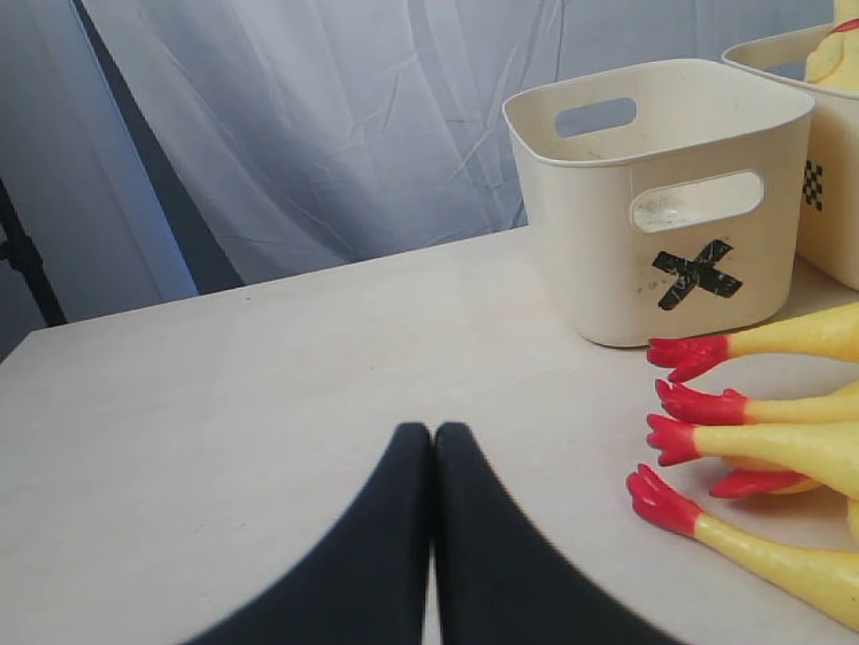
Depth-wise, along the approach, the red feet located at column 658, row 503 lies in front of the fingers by 165 millimetres.
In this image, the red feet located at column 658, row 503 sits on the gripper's right.
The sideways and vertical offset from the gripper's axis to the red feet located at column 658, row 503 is 109 millimetres to the right and 136 millimetres down.
